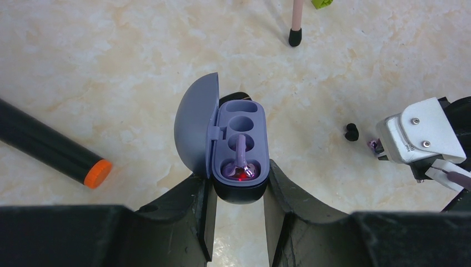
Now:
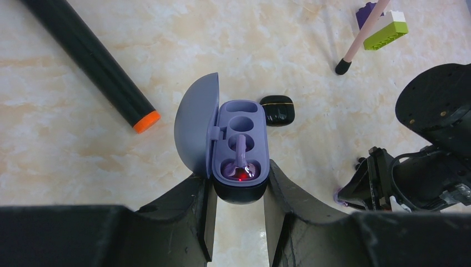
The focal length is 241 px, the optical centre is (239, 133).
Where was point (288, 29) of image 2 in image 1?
[224, 22]
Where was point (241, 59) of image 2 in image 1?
[182, 71]
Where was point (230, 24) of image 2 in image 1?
[159, 41]
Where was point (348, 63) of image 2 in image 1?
[298, 31]
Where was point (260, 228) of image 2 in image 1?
[257, 238]
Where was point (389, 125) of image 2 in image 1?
[370, 78]
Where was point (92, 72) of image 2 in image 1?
[23, 145]
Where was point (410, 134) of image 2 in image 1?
[398, 77]
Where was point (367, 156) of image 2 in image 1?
[356, 120]
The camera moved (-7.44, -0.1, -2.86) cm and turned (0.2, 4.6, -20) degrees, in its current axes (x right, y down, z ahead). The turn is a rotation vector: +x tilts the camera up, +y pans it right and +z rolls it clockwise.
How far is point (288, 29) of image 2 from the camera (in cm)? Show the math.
Same point in image 1: (224, 22)
Lens distortion: small
Corrected for the turn = (224, 22) rotated by (-0.2, -4.6, 20) degrees = (244, 21)
Disparity in x = 244 - 288 = -44 px
Pixels from centre = 244 - 239 = 5 px
Depth = (focal length * move right - pixels from centre * move ahead) / disparity = (241 * (-7.44) - 5 * (-2.86)) / (-44) = (-1793.04 - (-14.3)) / (-44) = -1778.74 / (-44) = 40.4 cm
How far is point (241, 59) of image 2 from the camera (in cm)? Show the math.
Same point in image 1: (182, 71)
Lens distortion: small
Corrected for the turn = (182, 71) rotated by (-0.2, -4.6, 20) degrees = (187, 51)
Disparity in x = 187 - 241 = -54 px
Pixels from centre = 187 - 239 = -52 px
Depth = (focal length * move right - pixels from centre * move ahead) / disparity = (241 * (-7.44) - (-52) * (-2.86)) / (-54) = (-1793.04 - 148.72) / (-54) = -1941.76 / (-54) = 36.0 cm
